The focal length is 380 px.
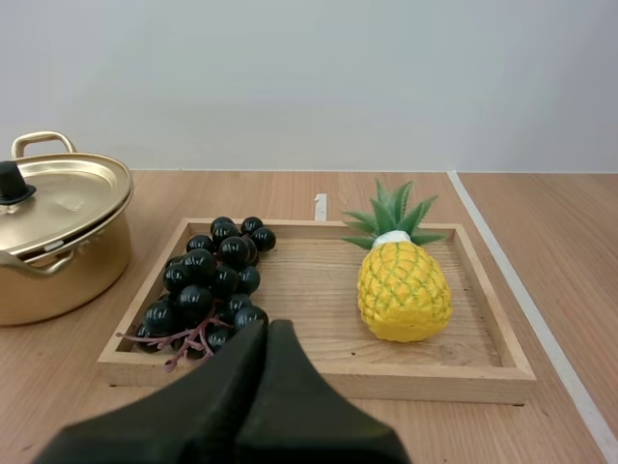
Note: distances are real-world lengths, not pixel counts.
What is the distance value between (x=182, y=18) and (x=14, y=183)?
22.7 cm

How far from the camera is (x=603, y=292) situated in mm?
298

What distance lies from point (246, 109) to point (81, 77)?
0.615 ft

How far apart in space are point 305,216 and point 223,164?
154 mm

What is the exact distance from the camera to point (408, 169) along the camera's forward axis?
1.551 feet

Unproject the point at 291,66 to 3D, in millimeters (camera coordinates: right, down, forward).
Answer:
(-24, -183, 404)

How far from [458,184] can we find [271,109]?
237mm

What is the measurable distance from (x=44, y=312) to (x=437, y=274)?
0.279 metres

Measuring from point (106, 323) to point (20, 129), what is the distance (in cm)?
33.8

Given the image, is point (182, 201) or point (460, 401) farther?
point (182, 201)

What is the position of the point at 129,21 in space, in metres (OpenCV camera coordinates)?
(-0.189, -0.220, 0.381)

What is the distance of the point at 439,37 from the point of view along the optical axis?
15.00 inches

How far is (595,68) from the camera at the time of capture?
39.3 centimetres

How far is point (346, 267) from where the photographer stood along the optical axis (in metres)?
0.315

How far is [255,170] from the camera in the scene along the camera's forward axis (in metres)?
0.483

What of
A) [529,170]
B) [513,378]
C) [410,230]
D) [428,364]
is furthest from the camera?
[529,170]

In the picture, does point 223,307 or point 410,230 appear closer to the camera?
point 223,307

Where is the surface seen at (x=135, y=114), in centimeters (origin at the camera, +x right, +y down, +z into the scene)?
(-21.2, -14.4, 44.3)

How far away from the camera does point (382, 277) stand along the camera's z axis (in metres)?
0.229

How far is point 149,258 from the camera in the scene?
341 mm

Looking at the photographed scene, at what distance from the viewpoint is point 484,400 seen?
224 mm

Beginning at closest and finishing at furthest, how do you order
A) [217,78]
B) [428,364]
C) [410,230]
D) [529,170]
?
[428,364] → [410,230] → [217,78] → [529,170]

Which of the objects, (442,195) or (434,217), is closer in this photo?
(434,217)
